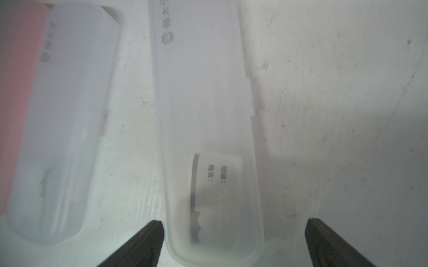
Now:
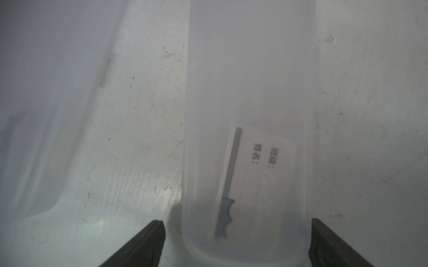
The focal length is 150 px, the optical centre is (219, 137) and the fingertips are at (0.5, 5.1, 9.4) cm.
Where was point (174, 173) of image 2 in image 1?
[159, 194]
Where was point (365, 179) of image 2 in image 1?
[312, 180]
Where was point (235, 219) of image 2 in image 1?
[202, 227]
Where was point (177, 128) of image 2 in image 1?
[157, 159]
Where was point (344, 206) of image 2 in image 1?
[298, 206]
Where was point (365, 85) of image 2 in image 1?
[300, 98]
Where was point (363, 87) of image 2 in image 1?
[299, 100]
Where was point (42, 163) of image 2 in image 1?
[68, 198]
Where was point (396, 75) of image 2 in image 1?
[327, 85]
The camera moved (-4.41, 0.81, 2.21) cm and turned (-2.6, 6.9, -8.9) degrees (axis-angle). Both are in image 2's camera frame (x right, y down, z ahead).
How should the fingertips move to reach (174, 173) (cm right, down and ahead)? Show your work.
Same point in image 1: (159, 194)
Lens distortion: small
Without the rotation = (159, 194) rotated by (2.6, -6.9, 8.9) degrees = (130, 178)
Disparity in x = 130 − 174 = -44 px
Pixels from centre = 130 − 219 = -89 px
Depth = (focal length × move right − pixels from centre × move ahead) / disparity = (150 × (-4.41) − (-89) × 2.21) / (-44) = (-661.5 − (-196.69)) / (-44) = -464.81 / (-44) = 10.6 cm
Right of the camera = (x − centre x) × depth / focal length = (174 − 219) × 10.6 / 150 = -3.2 cm
Down from the camera = (y − centre y) × depth / focal length = (173 − 137) × 10.6 / 150 = 2.5 cm
From the fingertips = (right, down, depth) − fingertips = (-3.2, 2.5, 10.6) − (0.5, 5.1, 9.4) = (-3.7, -2.6, 1.2) cm
Would the fingertips close on that exact spot? no
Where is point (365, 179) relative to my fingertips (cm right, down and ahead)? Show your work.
Same point in image 1: (312, 180)
Lens distortion: small
Without the rotation = (312, 180) rotated by (2.6, -6.9, 8.9) degrees = (281, 182)
Disparity in x = 281 − 365 = -84 px
Pixels from centre = 281 − 219 = 62 px
Depth = (focal length × move right − pixels from centre × move ahead) / disparity = (150 × (-4.41) − 62 × 2.21) / (-84) = (-661.5 − 137.02) / (-84) = -798.52 / (-84) = 9.5 cm
Right of the camera ≈ 9.3 cm
Down from the camera ≈ 2.5 cm
From the fingertips = (right, down, depth) − fingertips = (9.3, 2.5, 9.5) − (0.5, 5.1, 9.4) = (8.8, -2.6, 0.1) cm
Would the fingertips close on that exact spot? no
